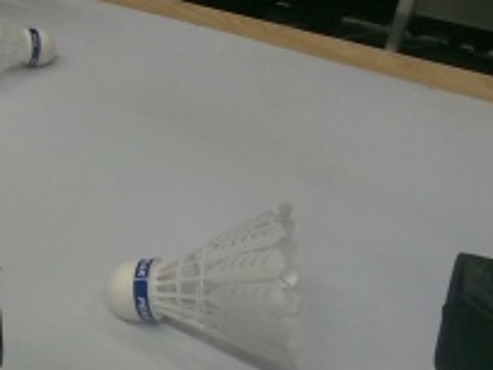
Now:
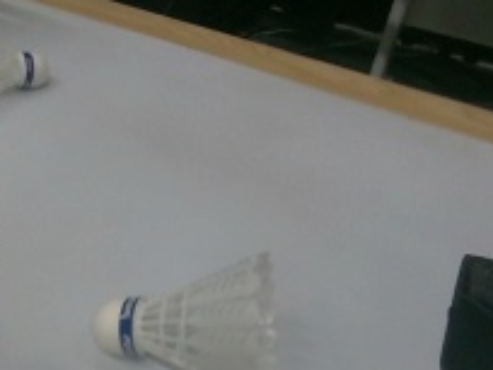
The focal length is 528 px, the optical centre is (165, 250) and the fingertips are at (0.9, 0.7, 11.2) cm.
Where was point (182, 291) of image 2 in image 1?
[199, 248]
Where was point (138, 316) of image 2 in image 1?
[153, 277]
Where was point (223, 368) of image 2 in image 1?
[246, 325]
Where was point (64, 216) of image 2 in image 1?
[73, 186]
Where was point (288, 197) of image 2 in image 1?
[305, 163]
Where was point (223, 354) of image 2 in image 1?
[245, 309]
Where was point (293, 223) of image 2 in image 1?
[311, 188]
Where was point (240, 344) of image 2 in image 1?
[264, 296]
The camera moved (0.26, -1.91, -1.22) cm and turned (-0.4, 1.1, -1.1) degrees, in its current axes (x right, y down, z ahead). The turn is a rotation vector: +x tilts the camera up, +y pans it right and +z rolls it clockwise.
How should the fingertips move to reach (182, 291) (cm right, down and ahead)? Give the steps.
Match in image 1: (199, 248)
Lens distortion: small
Without the rotation = (199, 248) rotated by (0.4, -1.1, 1.1) degrees = (189, 245)
Disparity in y = 245 - 291 = -46 px
Pixels from centre = 245 - 250 = -5 px
Depth = (focal length * move down - pixels from centre * move ahead) / disparity = (528 * (-1.91) - (-5) * (-1.22)) / (-46) = (-1008.48 - 6.1) / (-46) = -1014.58 / (-46) = 22.1 cm
Right of the camera = (x - centre x) * depth / focal length = (182 - 165) * 22.1 / 528 = 0.7 cm
Down from the camera = (y - centre y) * depth / focal length = (291 - 250) * 22.1 / 528 = 1.7 cm
Offset = (right, down, depth) - fingertips = (0.7, 1.7, 22.1) - (0.9, 0.7, 11.2) = (-0.2, 1.0, 10.9) cm
If I closed now, would that point be between the fingertips? no
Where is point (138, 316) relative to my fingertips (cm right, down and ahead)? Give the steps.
Match in image 1: (153, 277)
Lens distortion: small
Without the rotation = (153, 277) rotated by (0.4, -1.1, 1.1) degrees = (142, 273)
Disparity in y = 273 - 316 = -43 px
Pixels from centre = 273 - 250 = 23 px
Depth = (focal length * move down - pixels from centre * move ahead) / disparity = (528 * (-1.91) - 23 * (-1.22)) / (-43) = (-1008.48 - (-28.06)) / (-43) = -980.42 / (-43) = 22.8 cm
Right of the camera = (x - centre x) * depth / focal length = (138 - 165) * 22.8 / 528 = -1.2 cm
Down from the camera = (y - centre y) * depth / focal length = (316 - 250) * 22.8 / 528 = 2.9 cm
Offset = (right, down, depth) - fingertips = (-1.2, 2.9, 22.8) - (0.9, 0.7, 11.2) = (-2.1, 2.2, 11.6) cm
If I closed now, would that point be between the fingertips? no
